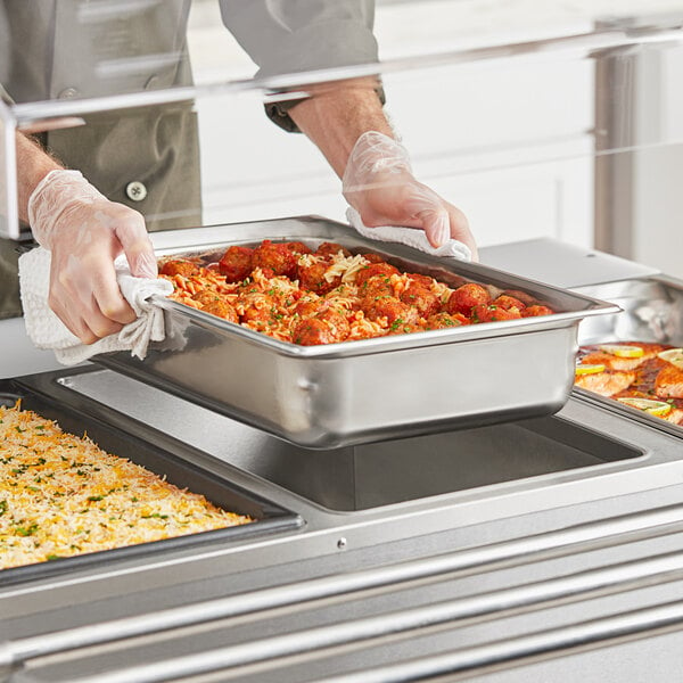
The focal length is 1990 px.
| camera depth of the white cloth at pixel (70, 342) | 6.5 feet |
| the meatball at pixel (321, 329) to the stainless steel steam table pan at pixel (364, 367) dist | 0.3 feet |
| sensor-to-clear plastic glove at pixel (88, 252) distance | 6.3 feet |
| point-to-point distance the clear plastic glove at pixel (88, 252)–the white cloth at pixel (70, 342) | 0.4 feet |
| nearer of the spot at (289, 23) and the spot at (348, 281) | The spot at (289, 23) |
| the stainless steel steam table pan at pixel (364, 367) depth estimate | 5.8 feet |
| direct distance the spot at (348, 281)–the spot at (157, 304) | 0.9 feet |
